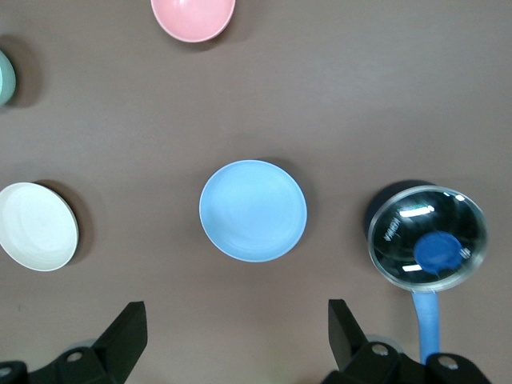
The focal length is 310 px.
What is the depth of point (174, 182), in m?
0.605
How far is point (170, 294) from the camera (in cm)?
66.3
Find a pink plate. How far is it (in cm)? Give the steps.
Location: (190, 20)
Endpoints: (158, 21), (229, 21)
Size in pixels = 229 - 158 = 71 px
True size ~ 11.7 cm
Depth = focal length * true size / size in pixels = 310 * 11.7 / 71 = 51.1 cm
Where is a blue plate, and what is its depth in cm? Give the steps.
Location: (253, 211)
Endpoints: (215, 173), (290, 248)
Size in pixels = sqrt((290 - 215)**2 + (248 - 173)**2) = 106 px
True size ~ 19.7 cm
Depth = focal length * true size / size in pixels = 310 * 19.7 / 106 = 57.6 cm
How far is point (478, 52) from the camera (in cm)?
47.7
